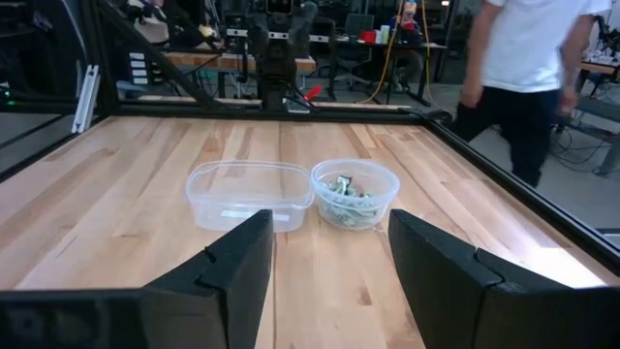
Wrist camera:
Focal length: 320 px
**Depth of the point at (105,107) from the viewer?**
26.3 in

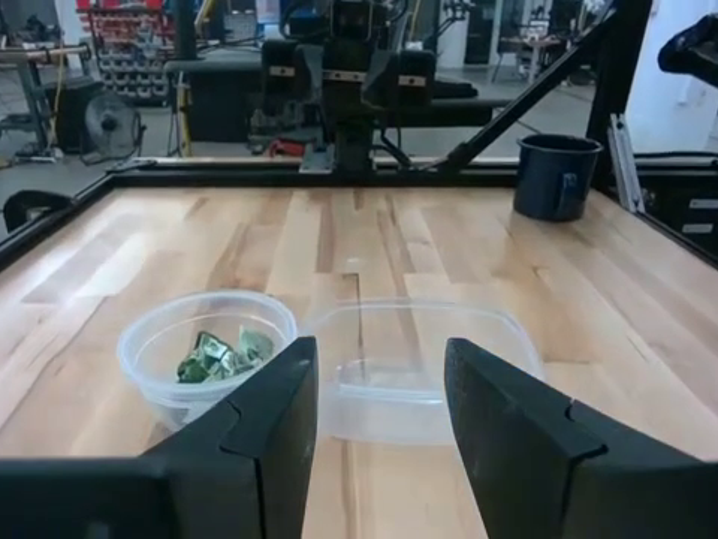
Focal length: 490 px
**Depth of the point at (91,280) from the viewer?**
20.6 in

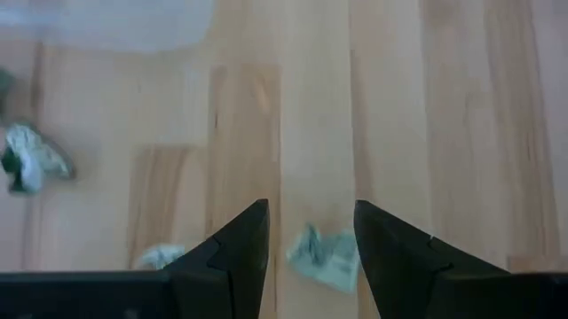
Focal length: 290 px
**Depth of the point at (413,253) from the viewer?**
2.6 in

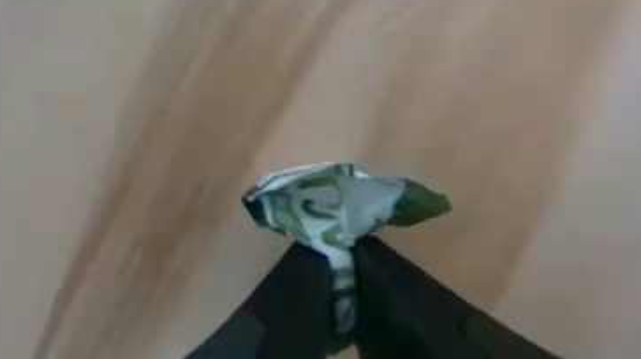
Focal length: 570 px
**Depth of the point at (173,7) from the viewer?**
5.2 in

